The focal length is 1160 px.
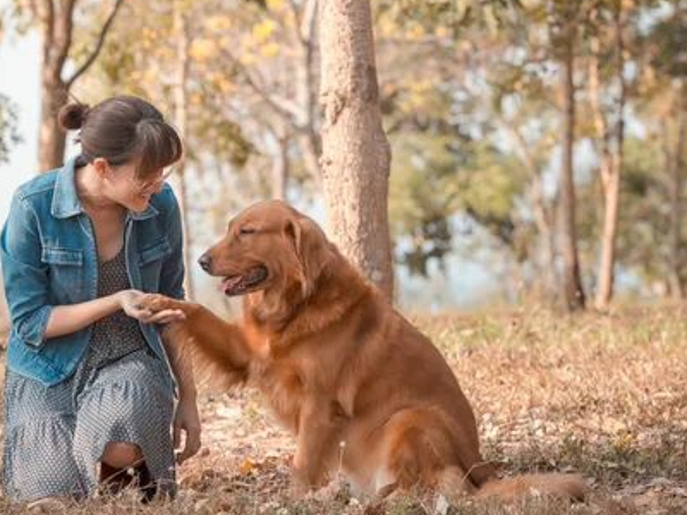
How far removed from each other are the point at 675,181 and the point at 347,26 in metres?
15.6

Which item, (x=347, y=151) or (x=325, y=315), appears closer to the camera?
(x=325, y=315)

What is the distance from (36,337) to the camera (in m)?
4.62

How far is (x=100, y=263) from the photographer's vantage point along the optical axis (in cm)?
483

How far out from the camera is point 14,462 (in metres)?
4.66

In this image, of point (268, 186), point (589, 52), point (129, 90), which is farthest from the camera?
point (268, 186)

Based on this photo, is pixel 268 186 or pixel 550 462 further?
pixel 268 186

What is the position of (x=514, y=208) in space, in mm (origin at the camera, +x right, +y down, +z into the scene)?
(4413, -1269, 30125)

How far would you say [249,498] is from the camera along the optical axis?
418 centimetres

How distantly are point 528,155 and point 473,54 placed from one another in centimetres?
256

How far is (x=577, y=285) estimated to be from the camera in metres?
11.9

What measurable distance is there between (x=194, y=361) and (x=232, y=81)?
14559mm

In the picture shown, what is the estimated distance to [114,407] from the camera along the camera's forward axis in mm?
4520

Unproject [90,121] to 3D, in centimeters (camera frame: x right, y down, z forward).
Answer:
(-100, -54, 452)

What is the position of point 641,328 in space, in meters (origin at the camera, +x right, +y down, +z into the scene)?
(2.16, 0.52, 8.51)

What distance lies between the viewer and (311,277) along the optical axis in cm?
460

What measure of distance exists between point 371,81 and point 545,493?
337 cm

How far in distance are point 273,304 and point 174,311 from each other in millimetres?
417

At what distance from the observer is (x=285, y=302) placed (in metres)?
4.64

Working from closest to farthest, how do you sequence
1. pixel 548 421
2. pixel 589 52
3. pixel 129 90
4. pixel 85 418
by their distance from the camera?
1. pixel 85 418
2. pixel 548 421
3. pixel 589 52
4. pixel 129 90

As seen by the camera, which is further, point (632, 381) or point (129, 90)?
point (129, 90)

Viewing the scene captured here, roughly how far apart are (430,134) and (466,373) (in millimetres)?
22239

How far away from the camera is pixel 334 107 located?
6638 millimetres
